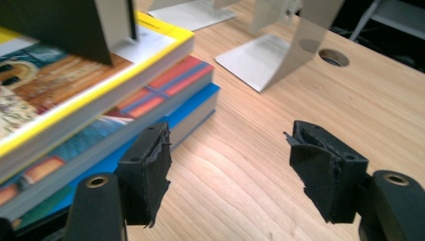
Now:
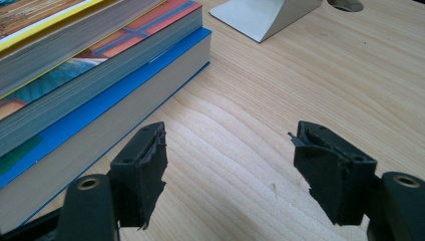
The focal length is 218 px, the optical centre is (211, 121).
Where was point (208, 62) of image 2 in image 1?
[214, 110]
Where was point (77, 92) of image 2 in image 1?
[105, 147]
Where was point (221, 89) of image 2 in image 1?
[225, 138]
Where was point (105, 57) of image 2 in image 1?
[131, 117]
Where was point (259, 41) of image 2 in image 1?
[259, 91]
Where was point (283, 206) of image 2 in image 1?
out of view
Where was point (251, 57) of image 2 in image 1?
[252, 107]
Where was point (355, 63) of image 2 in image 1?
[342, 117]
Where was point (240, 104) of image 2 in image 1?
[241, 154]
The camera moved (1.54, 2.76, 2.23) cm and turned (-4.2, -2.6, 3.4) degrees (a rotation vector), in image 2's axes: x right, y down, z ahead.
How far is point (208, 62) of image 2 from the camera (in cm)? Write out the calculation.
Match in image 1: (214, 110)
Lens distortion: small
With the camera's turn undone = (214, 110) rotated by (4.2, 2.6, -3.4) degrees = (223, 93)
Parallax in y = 93 - 62 = 31 px
Pixels from centre = 93 - 121 = -28 px
Depth = (focal length * move down - pixels from centre * move ahead) / parallax = (218 * 2.76 - (-28) * 2.23) / 31 = (601.68 - (-62.44)) / 31 = 664.12 / 31 = 21.4 cm
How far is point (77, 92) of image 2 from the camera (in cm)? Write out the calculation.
Match in image 1: (105, 147)
Lens distortion: small
With the camera's turn undone = (105, 147) rotated by (4.2, 2.6, -3.4) degrees = (119, 136)
Parallax in y = 136 - 92 = 44 px
Pixels from centre = 136 - 121 = 15 px
Depth = (focal length * move down - pixels from centre * move ahead) / parallax = (218 * 2.76 - 15 * 2.23) / 44 = (601.68 - 33.45) / 44 = 568.23 / 44 = 12.9 cm
